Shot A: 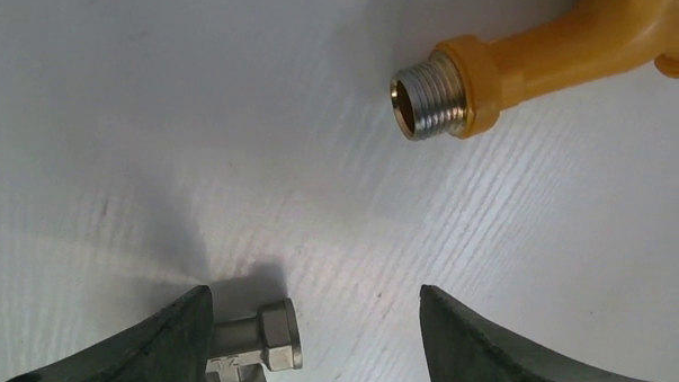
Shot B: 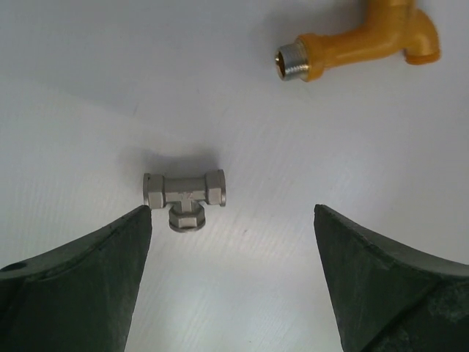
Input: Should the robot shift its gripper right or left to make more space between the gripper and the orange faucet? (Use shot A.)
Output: Left.
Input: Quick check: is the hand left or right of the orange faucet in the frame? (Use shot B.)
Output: Left.
